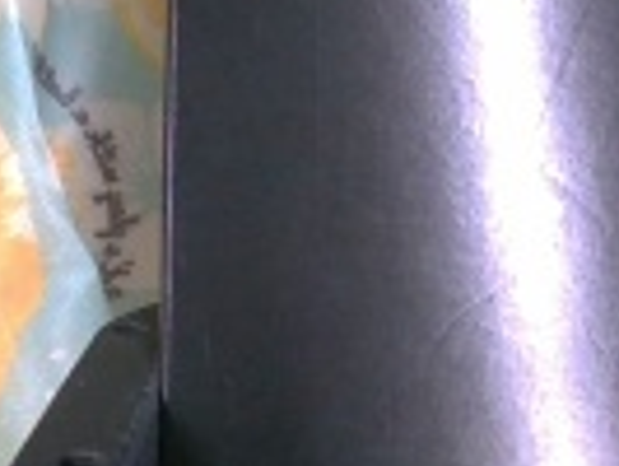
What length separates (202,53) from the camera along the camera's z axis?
102 mm

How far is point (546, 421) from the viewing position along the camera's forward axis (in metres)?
0.09

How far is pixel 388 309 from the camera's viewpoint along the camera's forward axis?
0.298 feet

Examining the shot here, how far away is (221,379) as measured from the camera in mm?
90

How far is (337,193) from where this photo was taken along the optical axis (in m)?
0.09

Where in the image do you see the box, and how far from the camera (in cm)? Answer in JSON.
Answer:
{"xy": [444, 267], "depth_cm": 9.2}

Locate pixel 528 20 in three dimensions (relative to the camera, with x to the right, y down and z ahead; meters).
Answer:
(0.022, -0.021, 0.101)

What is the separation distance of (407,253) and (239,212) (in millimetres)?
16

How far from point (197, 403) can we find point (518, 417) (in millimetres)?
29

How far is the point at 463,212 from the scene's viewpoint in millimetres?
93

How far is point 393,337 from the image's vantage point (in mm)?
90

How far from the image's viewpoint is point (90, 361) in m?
0.09

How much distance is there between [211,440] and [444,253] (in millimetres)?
27

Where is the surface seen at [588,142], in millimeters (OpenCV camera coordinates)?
(26, -9, 96)
